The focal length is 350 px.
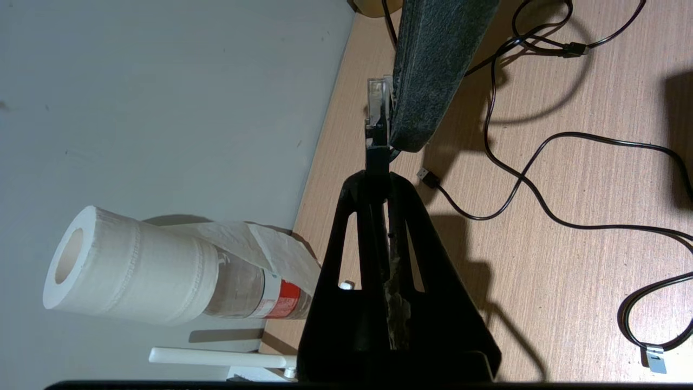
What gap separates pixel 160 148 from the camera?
0.375 meters

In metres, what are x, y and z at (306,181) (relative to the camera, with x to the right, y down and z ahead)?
(-0.061, -0.029, 0.557)

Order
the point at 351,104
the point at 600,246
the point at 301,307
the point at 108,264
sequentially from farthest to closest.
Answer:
the point at 351,104, the point at 301,307, the point at 600,246, the point at 108,264

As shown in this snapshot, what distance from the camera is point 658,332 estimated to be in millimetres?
280

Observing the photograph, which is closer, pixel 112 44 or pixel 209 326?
pixel 112 44

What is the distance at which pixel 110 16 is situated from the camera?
0.329 meters

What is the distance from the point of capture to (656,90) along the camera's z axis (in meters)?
0.330

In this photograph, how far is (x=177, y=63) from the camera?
38.2cm

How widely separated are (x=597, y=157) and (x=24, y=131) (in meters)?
0.513

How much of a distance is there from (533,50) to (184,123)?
40.9cm

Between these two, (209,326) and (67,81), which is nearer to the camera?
(67,81)

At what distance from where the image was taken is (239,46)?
1.440 feet

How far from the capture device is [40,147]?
0.298 m

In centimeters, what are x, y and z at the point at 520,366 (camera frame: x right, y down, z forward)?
(16.3, 15.6, 32.6)

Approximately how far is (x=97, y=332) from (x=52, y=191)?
0.141m

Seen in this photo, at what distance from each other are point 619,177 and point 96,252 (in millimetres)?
440

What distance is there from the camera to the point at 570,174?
1.149 ft
